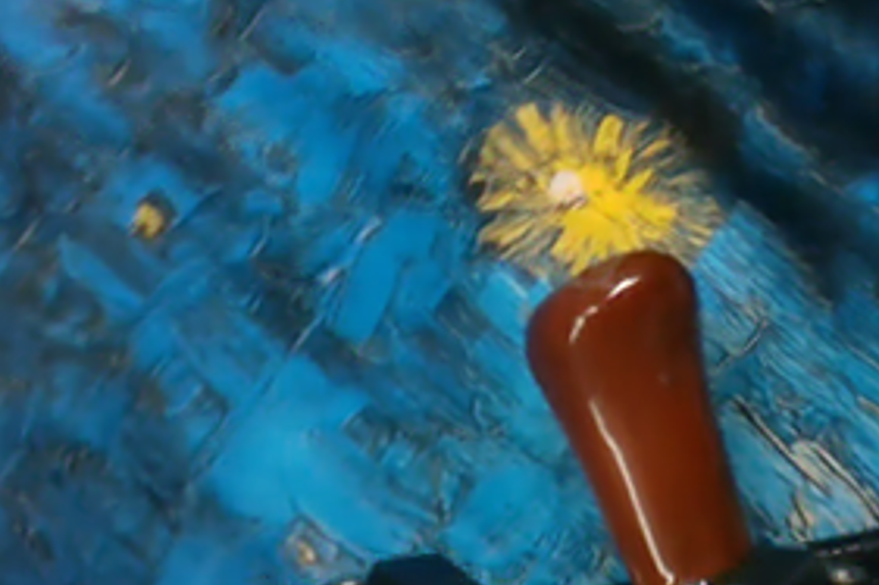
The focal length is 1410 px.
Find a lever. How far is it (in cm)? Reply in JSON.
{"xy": [611, 333], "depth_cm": 30.7}
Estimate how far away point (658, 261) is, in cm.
31.1
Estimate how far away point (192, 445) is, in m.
0.348
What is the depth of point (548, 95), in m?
0.360
